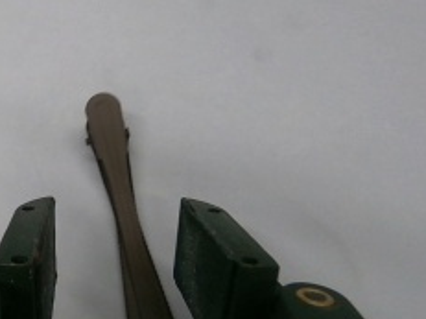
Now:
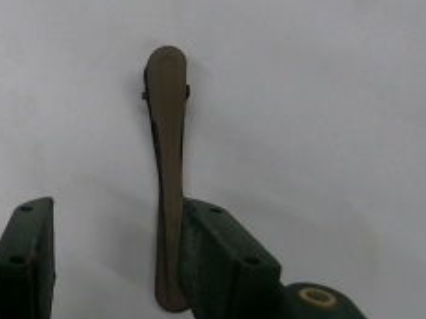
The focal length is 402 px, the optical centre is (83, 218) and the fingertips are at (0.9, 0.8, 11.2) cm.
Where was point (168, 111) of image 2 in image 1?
[111, 148]
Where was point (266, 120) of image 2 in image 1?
[206, 151]
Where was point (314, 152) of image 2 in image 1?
[258, 172]
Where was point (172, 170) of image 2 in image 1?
[125, 199]
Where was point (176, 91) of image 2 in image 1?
[115, 130]
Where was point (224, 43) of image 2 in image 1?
[153, 96]
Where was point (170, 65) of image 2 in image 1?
[106, 108]
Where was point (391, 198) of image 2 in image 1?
[346, 202]
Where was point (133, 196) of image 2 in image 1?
[90, 236]
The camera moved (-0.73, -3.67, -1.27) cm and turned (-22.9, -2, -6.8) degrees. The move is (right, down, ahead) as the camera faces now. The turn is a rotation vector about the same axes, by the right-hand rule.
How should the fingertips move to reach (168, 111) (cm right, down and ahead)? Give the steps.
In image 1: (111, 148)
Lens distortion: small
Corrected for the turn = (111, 148) rotated by (22.9, 2, 6.8) degrees = (152, -35)
Disparity in y = -35 − 111 = -146 px
Pixels from centre = -35 − 218 = -253 px
Depth = (focal length × move down − pixels from centre × move ahead) ÷ disparity = (402 × (-3.67) − (-253) × (-1.27)) ÷ (-146) = (-1475.34 − 321.31) ÷ (-146) = -1796.65 ÷ (-146) = 12.3 cm
Right of the camera = (x − centre x) × depth ÷ focal length = (168 − 83) × 12.3 ÷ 402 = 2.6 cm
Down from the camera = (y − centre y) × depth ÷ focal length = (111 − 218) × 12.3 ÷ 402 = -3.3 cm
Offset = (right, down, depth) − fingertips = (2.6, -3.3, 12.3) − (0.9, 0.8, 11.2) = (1.7, -4.1, 1.1) cm
Between the fingers? no
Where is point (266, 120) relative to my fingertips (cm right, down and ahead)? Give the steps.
In image 1: (206, 151)
Lens distortion: small
Corrected for the turn = (206, 151) rotated by (22.9, 2, 6.8) degrees = (262, -18)
Disparity in y = -18 − 120 = -138 px
Pixels from centre = -18 − 218 = -236 px
Depth = (focal length × move down − pixels from centre × move ahead) ÷ disparity = (402 × (-3.67) − (-236) × (-1.27)) ÷ (-138) = (-1475.34 − 299.72) ÷ (-138) = -1775.06 ÷ (-138) = 12.9 cm
Right of the camera = (x − centre x) × depth ÷ focal length = (266 − 83) × 12.9 ÷ 402 = 5.9 cm
Down from the camera = (y − centre y) × depth ÷ focal length = (120 − 218) × 12.9 ÷ 402 = -3.1 cm
Offset = (right, down, depth) − fingertips = (5.9, -3.1, 12.9) − (0.9, 0.8, 11.2) = (5.0, -3.9, 1.7) cm
Between the fingers? no
